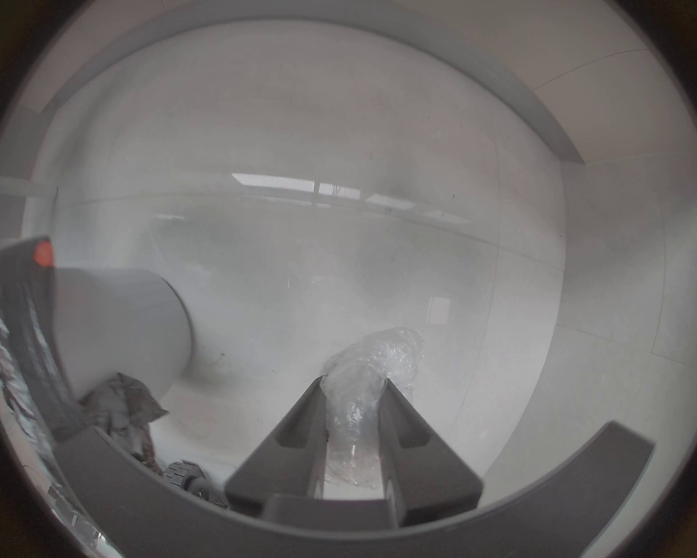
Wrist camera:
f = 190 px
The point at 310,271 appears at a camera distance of twenty-five centimetres.
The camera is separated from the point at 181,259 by twenty-one centimetres.
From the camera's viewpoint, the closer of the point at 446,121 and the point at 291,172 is the point at 291,172.
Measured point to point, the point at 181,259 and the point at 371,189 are twenty-nine centimetres apart.
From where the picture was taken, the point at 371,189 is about twenty-six centimetres away.
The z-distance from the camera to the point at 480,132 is twenty-nine centimetres.
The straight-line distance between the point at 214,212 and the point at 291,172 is twelve centimetres.
